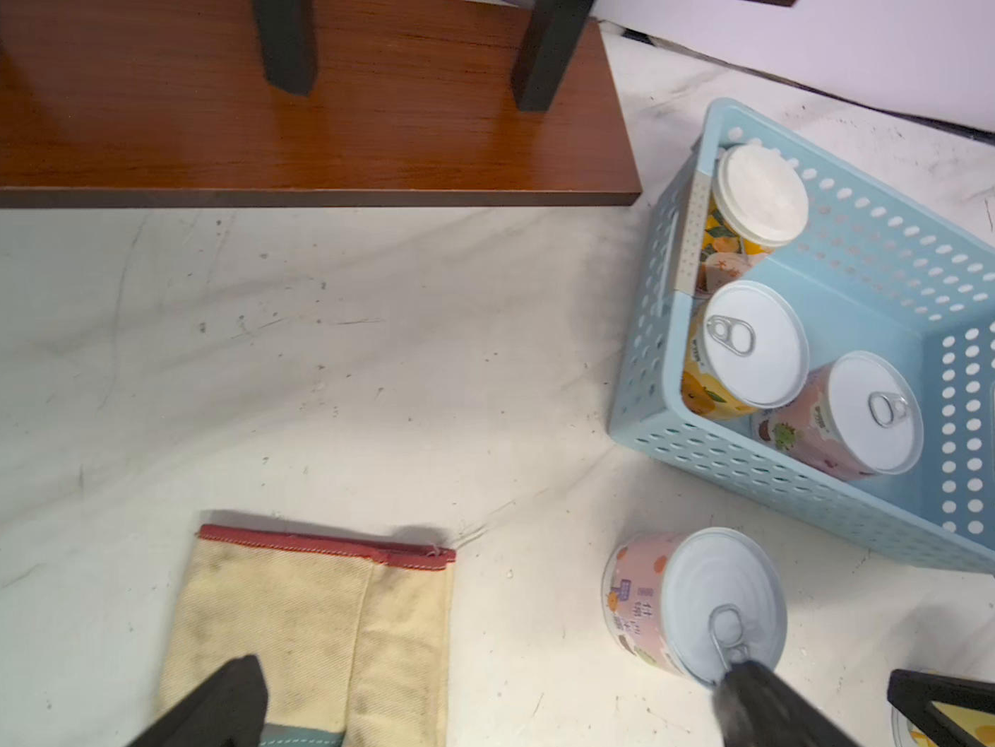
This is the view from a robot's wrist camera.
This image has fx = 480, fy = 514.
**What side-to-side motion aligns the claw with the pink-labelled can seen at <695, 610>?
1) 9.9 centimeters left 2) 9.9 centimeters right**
2

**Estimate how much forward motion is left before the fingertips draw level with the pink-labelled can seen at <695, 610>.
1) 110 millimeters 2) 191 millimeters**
1

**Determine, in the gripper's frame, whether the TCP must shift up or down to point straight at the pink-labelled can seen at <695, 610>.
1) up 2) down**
2

